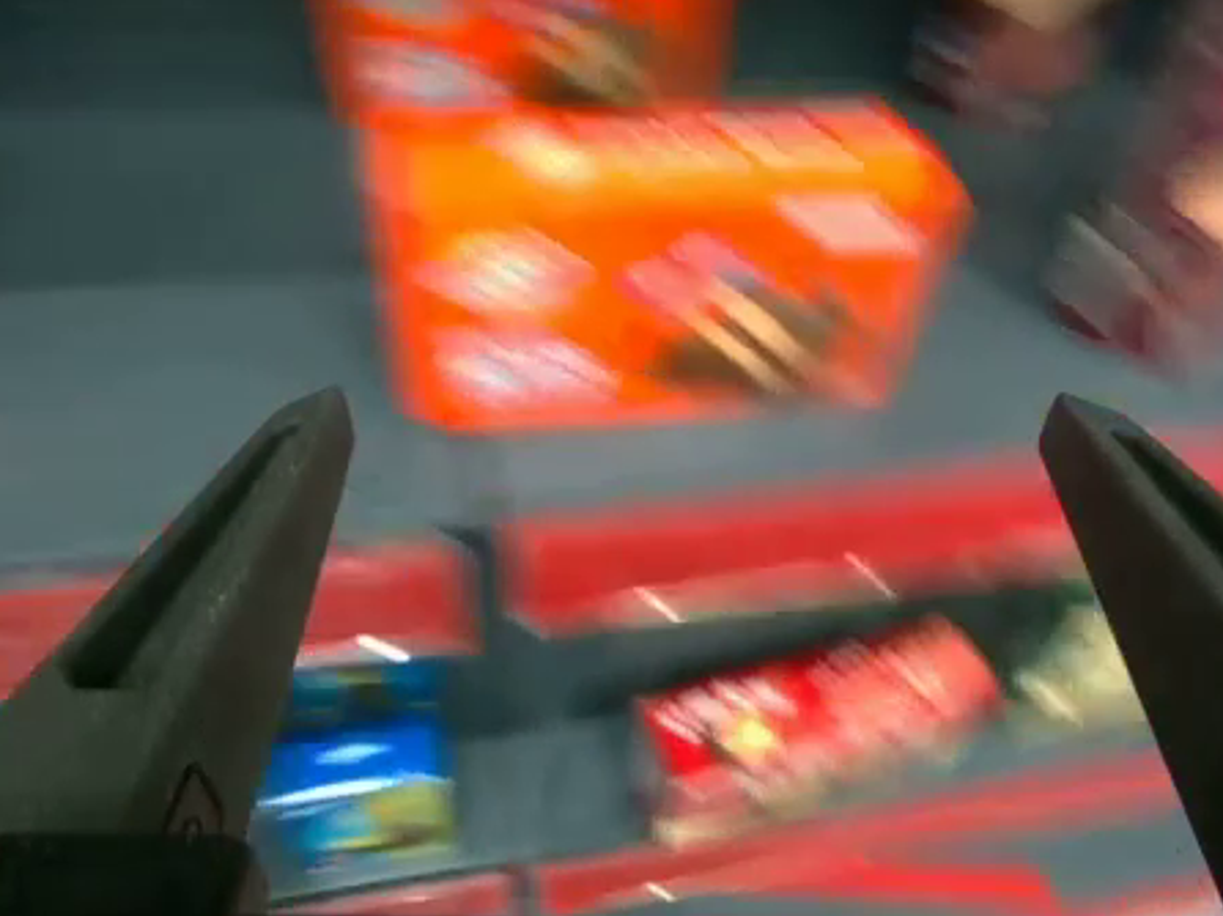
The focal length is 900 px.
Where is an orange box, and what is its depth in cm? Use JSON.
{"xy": [659, 264], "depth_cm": 28.3}
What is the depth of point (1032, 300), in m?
0.404
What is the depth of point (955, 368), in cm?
37.2
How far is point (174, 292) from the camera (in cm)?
37.7
